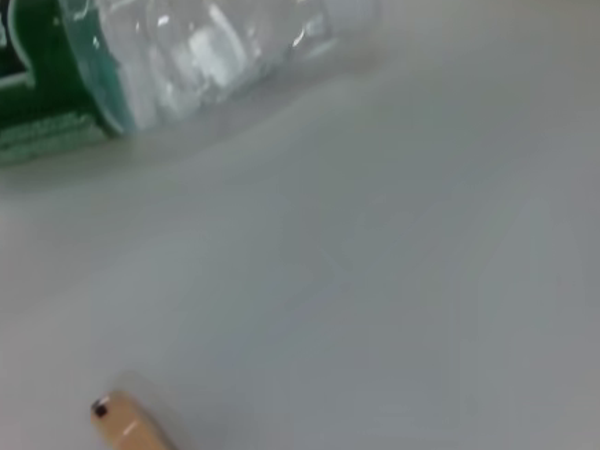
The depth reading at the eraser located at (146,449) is 231 mm.
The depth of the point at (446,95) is 293 mm.
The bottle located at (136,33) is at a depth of 270 mm.
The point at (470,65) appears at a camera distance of 297 mm.
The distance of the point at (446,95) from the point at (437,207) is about 46 mm.
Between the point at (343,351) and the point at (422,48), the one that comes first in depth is the point at (343,351).
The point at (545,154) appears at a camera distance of 273 mm.
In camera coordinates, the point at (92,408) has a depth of 239 mm.
